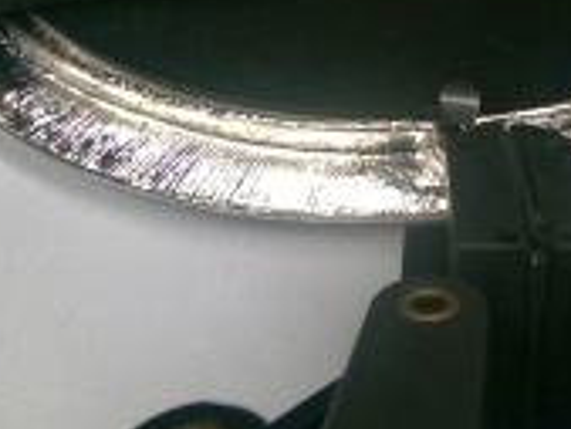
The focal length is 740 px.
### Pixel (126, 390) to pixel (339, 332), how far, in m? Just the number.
0.029

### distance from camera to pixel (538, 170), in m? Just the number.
0.079

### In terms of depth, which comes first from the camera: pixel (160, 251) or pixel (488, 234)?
pixel (488, 234)

